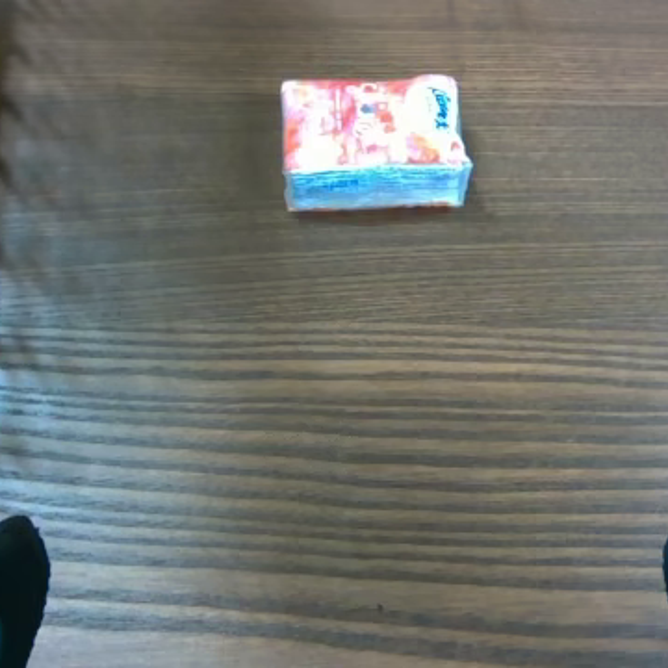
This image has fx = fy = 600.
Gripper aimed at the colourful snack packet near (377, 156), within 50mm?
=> Yep.
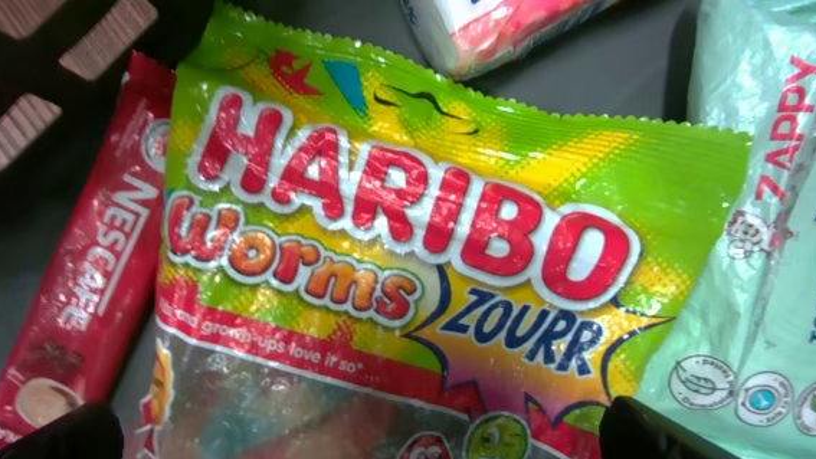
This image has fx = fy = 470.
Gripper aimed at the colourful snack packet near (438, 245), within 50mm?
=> Yep.
